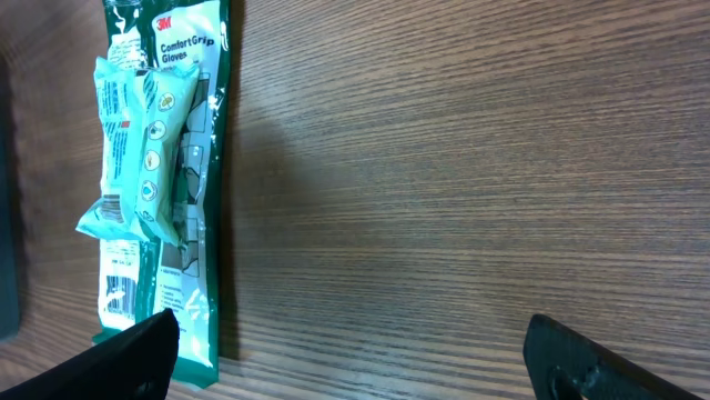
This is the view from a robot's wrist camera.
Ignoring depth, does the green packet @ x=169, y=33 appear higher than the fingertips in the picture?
Yes
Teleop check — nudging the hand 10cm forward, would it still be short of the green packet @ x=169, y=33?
Yes
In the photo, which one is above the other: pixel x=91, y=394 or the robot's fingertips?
The robot's fingertips
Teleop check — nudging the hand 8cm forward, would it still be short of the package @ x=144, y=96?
Yes
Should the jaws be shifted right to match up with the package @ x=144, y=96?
No
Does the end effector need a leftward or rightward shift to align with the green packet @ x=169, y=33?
Left
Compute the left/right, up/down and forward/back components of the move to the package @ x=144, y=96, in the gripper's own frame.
Left 13.4cm, up 3.6cm and forward 16.4cm
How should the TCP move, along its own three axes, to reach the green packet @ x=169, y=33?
Left 12.7cm, up 7.3cm and forward 19.9cm
